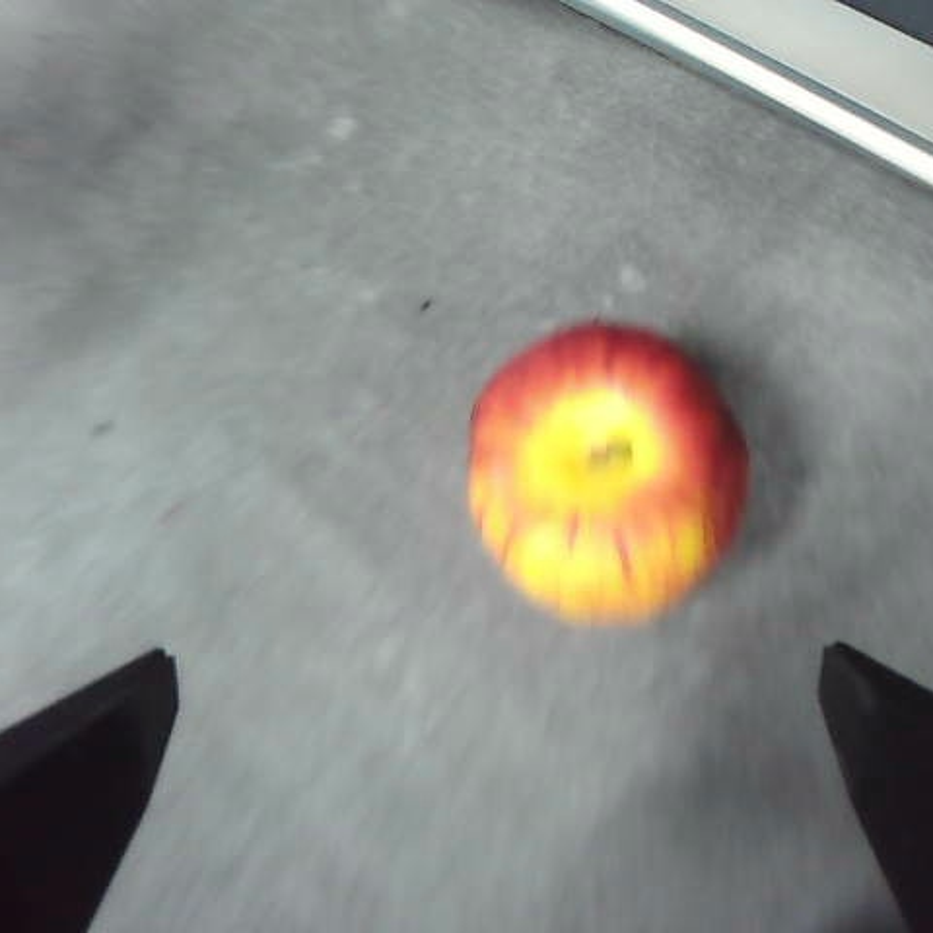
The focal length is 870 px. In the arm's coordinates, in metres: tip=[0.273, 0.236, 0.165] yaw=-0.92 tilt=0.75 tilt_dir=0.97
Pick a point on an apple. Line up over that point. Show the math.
Apple: pixel (609, 461)
Going straight down, the gripper lands at: (628, 720)
Error right in the picture ≈ 0.006 m (measured in the arm's xy plane; from this camera angle, the point appears left of the landing spot)
Error up in the picture ≈ 0.056 m
Picture right, in the arm's axes = (cos(yaw), sin(yaw)) = (cos(-0.92), sin(-0.92)) = (0.606, -0.796)
Picture up, in the arm's axes = (-sin(yaw), cos(yaw)) = (0.796, 0.606)
Move = error right × picture right + error up × picture up = 0.006 × (0.606, -0.796) + 0.056 × (0.796, 0.606) = (0.048, 0.029) m
Target = tip + move = (0.273, 0.236) + (0.048, 0.029) = (0.321, 0.265) m
Length of the move = √(0.048² + 0.029²) = 0.056 m
Lined up before moving (within 0.02 m)? 0.056 ≥ 0.02, so no
